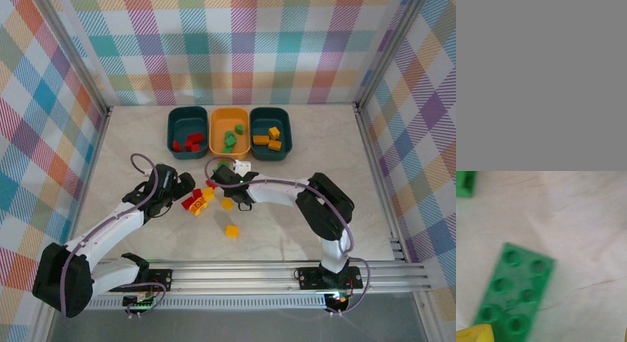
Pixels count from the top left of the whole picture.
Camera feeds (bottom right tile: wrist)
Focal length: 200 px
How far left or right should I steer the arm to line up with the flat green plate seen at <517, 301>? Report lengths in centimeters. left: 2.2 cm
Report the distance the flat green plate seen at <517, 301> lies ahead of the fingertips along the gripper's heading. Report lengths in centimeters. 1.6 cm
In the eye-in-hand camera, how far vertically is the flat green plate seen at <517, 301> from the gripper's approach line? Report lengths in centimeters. up: 0.6 cm
